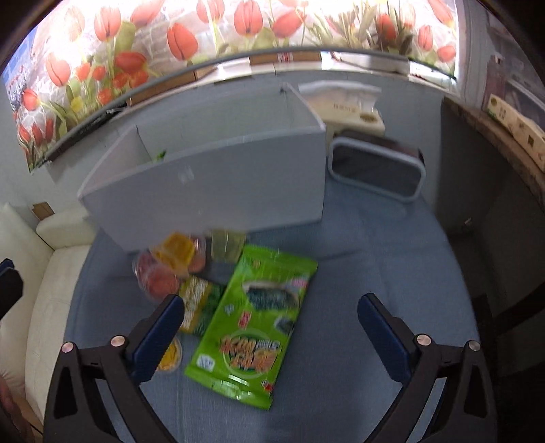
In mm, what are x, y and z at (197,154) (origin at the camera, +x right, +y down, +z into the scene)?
(-62, -70, 163)

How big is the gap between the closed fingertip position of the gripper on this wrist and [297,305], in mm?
64

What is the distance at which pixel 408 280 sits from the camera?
0.19 metres

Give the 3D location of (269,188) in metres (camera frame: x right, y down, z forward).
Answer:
(0.001, -0.047, 0.204)

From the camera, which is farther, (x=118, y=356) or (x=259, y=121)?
(x=259, y=121)

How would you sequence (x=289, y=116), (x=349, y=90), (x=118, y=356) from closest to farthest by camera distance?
(x=118, y=356)
(x=349, y=90)
(x=289, y=116)

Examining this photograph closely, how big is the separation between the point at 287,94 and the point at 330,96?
2.77 inches

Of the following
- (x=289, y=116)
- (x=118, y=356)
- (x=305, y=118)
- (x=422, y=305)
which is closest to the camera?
(x=118, y=356)

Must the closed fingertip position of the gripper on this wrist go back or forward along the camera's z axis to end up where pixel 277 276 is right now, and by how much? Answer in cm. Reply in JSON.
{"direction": "forward", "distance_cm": 7.0}

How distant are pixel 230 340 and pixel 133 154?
0.34 meters

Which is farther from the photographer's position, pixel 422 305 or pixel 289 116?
pixel 289 116

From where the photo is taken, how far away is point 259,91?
286 mm

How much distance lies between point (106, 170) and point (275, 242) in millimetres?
264

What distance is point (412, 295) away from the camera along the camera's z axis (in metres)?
0.18

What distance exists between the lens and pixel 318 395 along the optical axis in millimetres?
140

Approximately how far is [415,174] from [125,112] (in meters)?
0.66

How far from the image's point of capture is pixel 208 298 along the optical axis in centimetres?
19.1

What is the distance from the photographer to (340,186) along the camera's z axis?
0.28 m

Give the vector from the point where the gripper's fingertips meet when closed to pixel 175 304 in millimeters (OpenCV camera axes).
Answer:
(-48, -2, -35)

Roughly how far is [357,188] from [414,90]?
0.40m

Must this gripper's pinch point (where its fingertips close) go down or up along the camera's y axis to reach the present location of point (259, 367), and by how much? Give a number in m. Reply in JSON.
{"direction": "down", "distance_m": 0.072}

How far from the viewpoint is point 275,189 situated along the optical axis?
20.6cm

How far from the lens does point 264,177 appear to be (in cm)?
19.2

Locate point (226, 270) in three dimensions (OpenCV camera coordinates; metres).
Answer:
(-0.048, 0.039, 0.228)

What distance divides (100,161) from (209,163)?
0.649ft

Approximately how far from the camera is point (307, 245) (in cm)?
23.4
